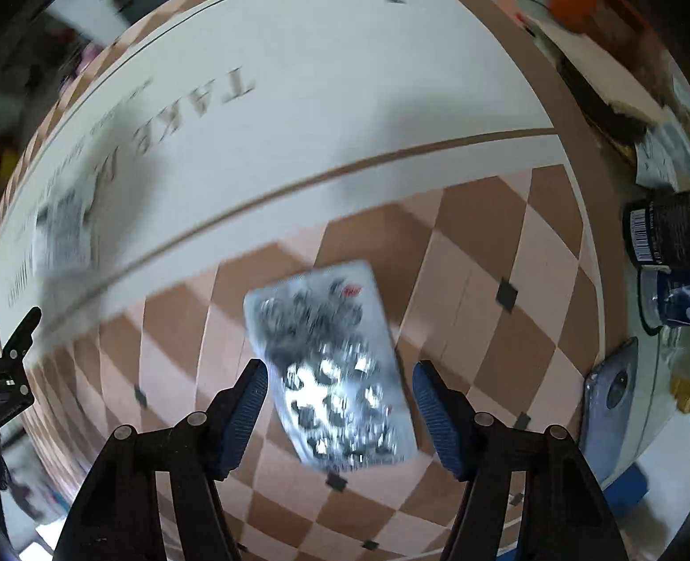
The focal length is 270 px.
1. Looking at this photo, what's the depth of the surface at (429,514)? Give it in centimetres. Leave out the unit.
14.4
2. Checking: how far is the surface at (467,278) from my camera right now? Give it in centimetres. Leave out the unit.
13.8
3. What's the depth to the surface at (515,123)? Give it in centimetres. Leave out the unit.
13.0
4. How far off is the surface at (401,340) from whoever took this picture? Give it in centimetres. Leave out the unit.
13.9
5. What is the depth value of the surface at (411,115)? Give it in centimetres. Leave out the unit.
13.1
